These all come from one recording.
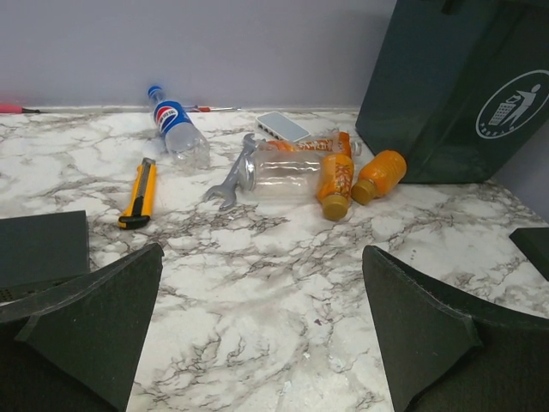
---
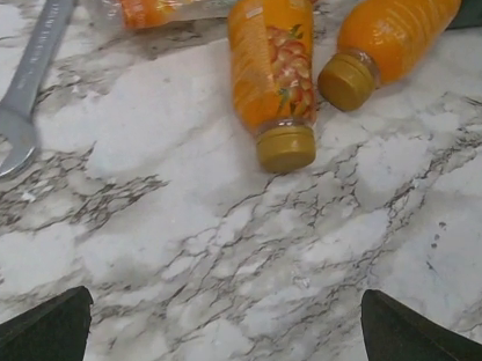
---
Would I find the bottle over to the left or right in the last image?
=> Right
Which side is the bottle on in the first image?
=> Left
